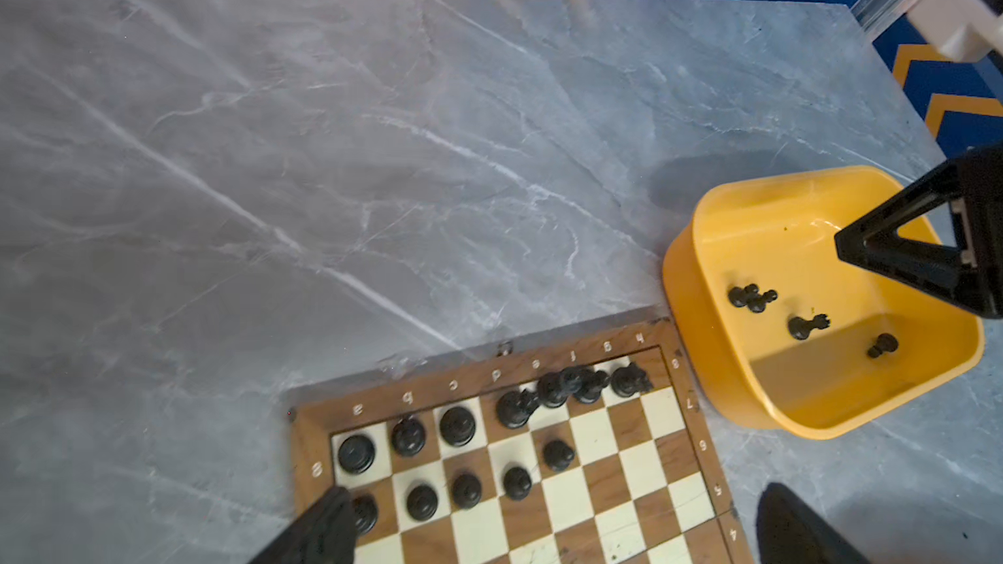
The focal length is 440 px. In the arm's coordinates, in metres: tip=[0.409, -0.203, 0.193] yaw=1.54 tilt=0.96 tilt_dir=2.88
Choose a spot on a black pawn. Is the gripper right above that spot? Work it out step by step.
Black pawn: at (424, 500)
Spot straight below the gripper: (461, 500)
Offset right in the picture: about -0.018 m
Offset up in the picture: about -0.001 m
Picture right, in the arm's axes = (cos(yaw), sin(yaw)) = (cos(1.54), sin(1.54)) = (0.031, 1.000)
Picture up, in the arm's axes = (-sin(yaw), cos(yaw)) = (-1.000, 0.031)
Move = offset right * picture right + offset up * picture up = -0.018 * (0.031, 1.000) + (-0.001) * (-1.000, 0.031) = (0.000, -0.018) m
Target = tip + move = (0.409, -0.203) + (0.000, -0.018) = (0.409, -0.221) m
Length of the move = sqrt(0.000^2 + (-0.018)^2) = 0.018 m
Lined up (within 0.02 m)? 0.018 < 0.02, so yes
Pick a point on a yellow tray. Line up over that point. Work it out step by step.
Yellow tray: at (811, 388)
Spot straight below the gripper: (461, 500)
Offset right in the picture: about 0.270 m
Offset up in the picture: about 0.070 m
Picture right, in the arm's axes = (cos(yaw), sin(yaw)) = (cos(1.54), sin(1.54)) = (0.031, 1.000)
Picture up, in the arm's axes = (-sin(yaw), cos(yaw)) = (-1.000, 0.031)
Move = offset right * picture right + offset up * picture up = 0.270 * (0.031, 1.000) + 0.070 * (-1.000, 0.031) = (-0.062, 0.272) m
Target = tip + move = (0.409, -0.203) + (-0.062, 0.272) = (0.347, 0.069) m
Length of the move = sqrt((-0.062)^2 + 0.272^2) = 0.279 m
Already lined up (within 0.02 m)? 0.279 >= 0.02, so no
